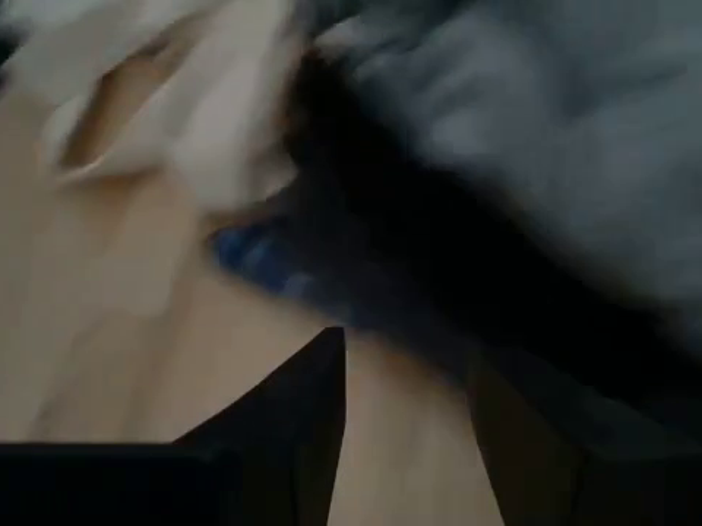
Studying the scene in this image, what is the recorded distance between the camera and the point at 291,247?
249mm

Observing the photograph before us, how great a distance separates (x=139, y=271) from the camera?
0.273 meters

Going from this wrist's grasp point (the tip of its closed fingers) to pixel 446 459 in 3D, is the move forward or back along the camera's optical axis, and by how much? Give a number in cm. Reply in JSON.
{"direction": "forward", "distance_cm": 9.2}

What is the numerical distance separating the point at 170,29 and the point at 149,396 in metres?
0.242

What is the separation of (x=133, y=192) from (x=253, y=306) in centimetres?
12.1

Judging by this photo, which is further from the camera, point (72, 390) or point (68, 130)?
point (68, 130)

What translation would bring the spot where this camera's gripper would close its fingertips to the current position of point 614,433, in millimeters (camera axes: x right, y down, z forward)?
(21, 3, -49)

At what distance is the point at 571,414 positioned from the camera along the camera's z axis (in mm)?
65

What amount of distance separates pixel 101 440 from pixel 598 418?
0.764 feet

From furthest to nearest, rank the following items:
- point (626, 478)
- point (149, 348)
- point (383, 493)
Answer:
point (149, 348)
point (383, 493)
point (626, 478)

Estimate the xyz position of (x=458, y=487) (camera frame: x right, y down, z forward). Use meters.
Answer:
(0.045, 0.093, 0.195)

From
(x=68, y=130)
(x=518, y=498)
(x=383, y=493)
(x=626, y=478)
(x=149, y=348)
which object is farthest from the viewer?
(x=68, y=130)

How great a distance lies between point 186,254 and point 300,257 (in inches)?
2.90

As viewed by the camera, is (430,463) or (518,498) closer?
(518,498)

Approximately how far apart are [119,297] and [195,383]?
2.87 inches

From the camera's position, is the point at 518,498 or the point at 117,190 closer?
the point at 518,498

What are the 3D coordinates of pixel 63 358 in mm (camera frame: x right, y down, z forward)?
(-152, 51, 252)

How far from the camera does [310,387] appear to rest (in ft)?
0.243

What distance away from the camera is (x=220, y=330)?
0.809 ft

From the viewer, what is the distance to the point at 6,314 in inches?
10.66

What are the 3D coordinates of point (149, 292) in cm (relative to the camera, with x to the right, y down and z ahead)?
(-11.1, 1.7, 26.4)

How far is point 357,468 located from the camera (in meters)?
0.205

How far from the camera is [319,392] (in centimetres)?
7.3

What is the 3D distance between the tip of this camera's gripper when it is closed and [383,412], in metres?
0.116

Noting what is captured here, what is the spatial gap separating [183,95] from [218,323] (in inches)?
5.92

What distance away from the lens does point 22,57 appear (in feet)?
1.103

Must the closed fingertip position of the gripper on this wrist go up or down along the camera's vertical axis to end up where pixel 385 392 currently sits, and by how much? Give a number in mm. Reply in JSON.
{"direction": "down", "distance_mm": 41}
